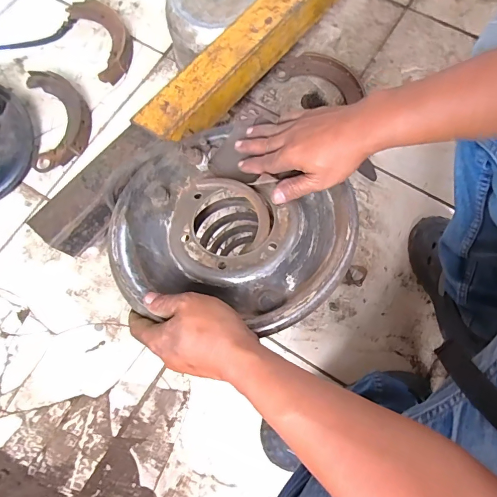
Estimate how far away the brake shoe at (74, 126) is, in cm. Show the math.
Edge pixels: (38, 71), (47, 172)
Physical size across the view ~ 21.3 cm
Apparent size = sqrt((47 - 38)**2 + (172 - 71)**2) = 101 px
Focal length ~ 380 px
Depth = focal length * physical size / apparent size = 380 * 21.3 / 101 = 80.1 cm
